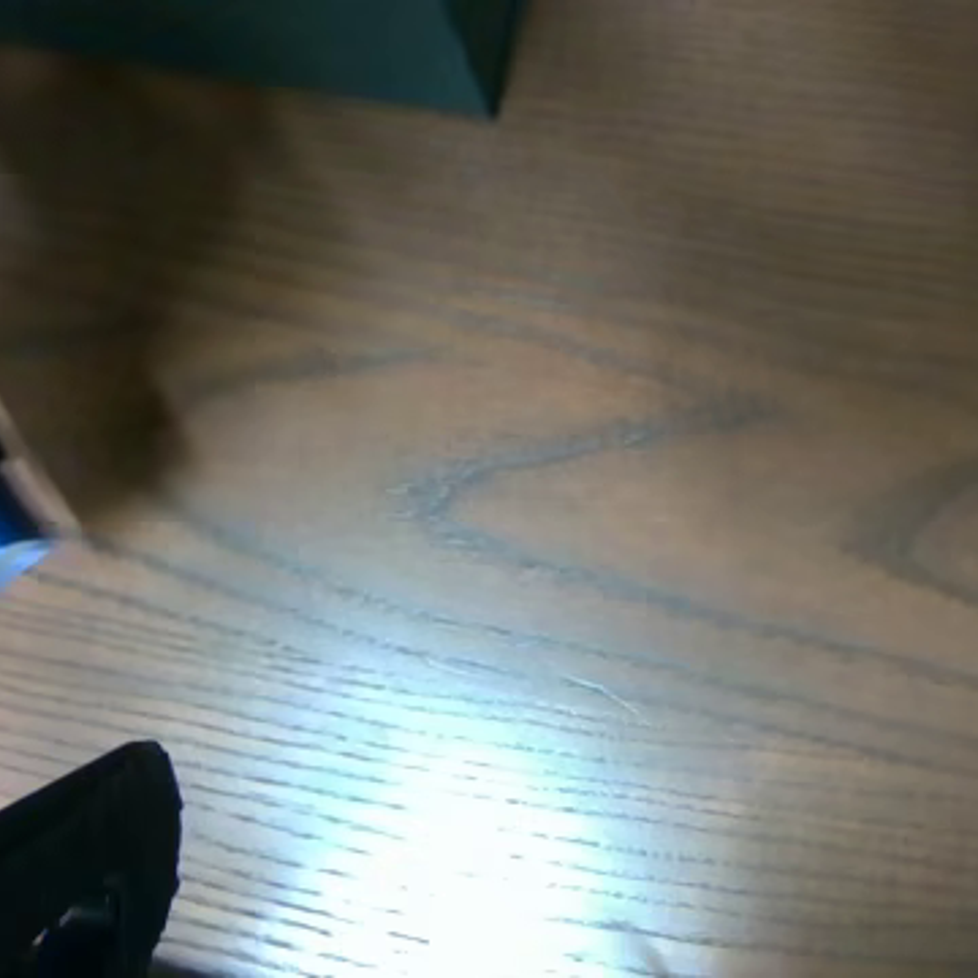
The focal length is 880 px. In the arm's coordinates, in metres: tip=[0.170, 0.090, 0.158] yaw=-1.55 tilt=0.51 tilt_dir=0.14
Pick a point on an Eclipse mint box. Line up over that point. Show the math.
Eclipse mint box: pixel (419, 52)
Where the gripper would land: (637, 645)
Error right in the picture ≈ -0.059 m
Error up in the picture ≈ 0.165 m
Picture right, in the arm's axes = (cos(yaw), sin(yaw)) = (cos(-1.55), sin(-1.55)) = (0.021, -1.000)
Picture up, in the arm's axes = (-sin(yaw), cos(yaw)) = (1.000, 0.021)
Move = error right * picture right + error up * picture up = -0.059 * (0.021, -1.000) + 0.165 * (1.000, 0.021) = (0.164, 0.062) m
Goal = tip + move = (0.170, 0.090) + (0.164, 0.062) = (0.334, 0.152) m
Length of the move = sqrt(0.164^2 + 0.062^2) = 0.175 m
Lined up already (within 0.02 m)? 0.175 >= 0.02, so no
